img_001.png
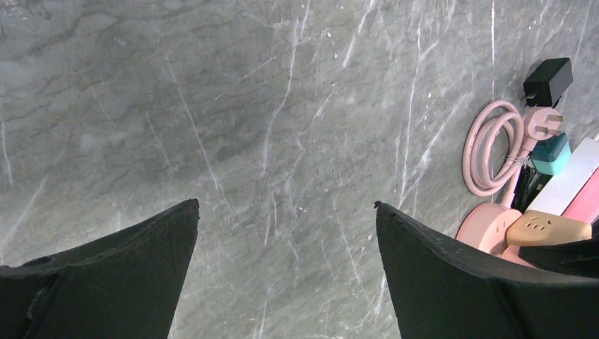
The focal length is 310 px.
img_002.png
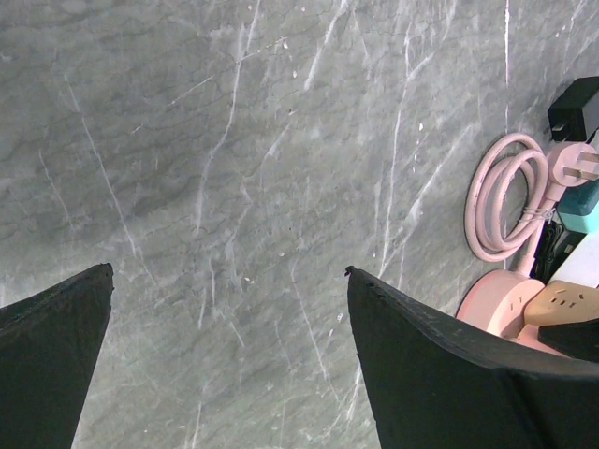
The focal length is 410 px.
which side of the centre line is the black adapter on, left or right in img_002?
right
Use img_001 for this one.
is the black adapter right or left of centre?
right
